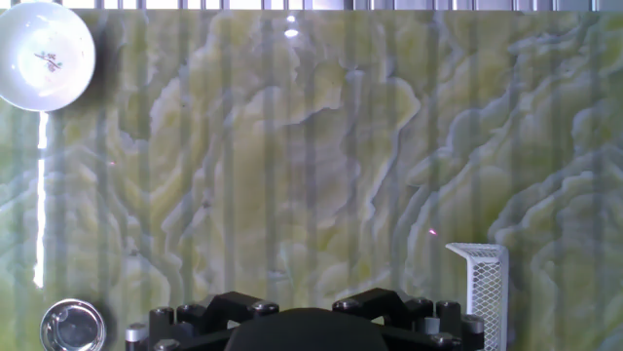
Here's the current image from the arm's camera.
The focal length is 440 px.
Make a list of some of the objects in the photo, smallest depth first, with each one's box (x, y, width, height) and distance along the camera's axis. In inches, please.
white mesh metal basket: [446, 243, 63, 108], 14.4 in
white bowl: [0, 2, 95, 109], 16.4 in

